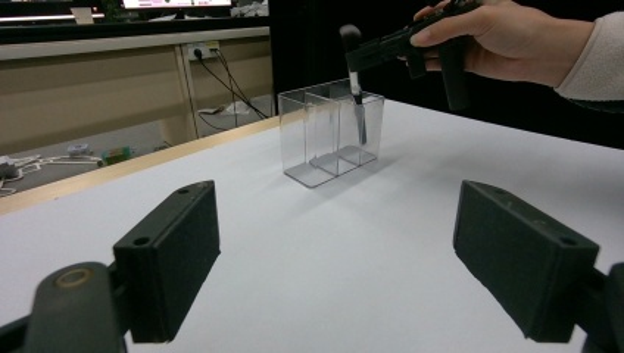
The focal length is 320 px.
Operator: distance camera the surface at [234, 143]
Roughly is fine. Don't use digits.
Robot: Nineteen inches.
Operator: distance camera the surface at [87, 56]
Roughly is fine. Don't use digits.
Robot: Forty-eight inches.
Operator: distance camera the surface at [142, 166]
Roughly is fine. Don't use digits.
Robot: Eighteen inches.
Operator: distance camera the surface at [278, 259]
Roughly is fine. Don't use digits.
Robot: Eleven inches.
